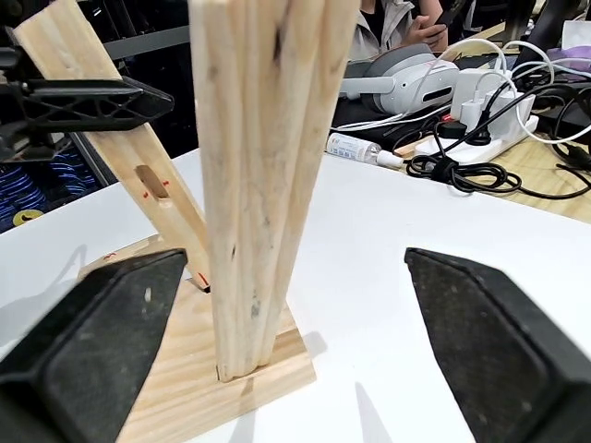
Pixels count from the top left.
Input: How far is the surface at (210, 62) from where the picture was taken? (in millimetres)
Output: 66 mm
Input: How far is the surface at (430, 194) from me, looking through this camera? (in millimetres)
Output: 383 mm
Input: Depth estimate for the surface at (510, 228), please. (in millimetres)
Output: 312 mm
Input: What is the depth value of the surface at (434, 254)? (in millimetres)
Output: 85 mm
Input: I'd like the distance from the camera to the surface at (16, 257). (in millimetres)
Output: 421 mm
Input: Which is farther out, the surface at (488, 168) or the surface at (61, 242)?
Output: the surface at (61, 242)
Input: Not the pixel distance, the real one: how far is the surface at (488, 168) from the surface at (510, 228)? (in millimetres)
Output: 106 mm
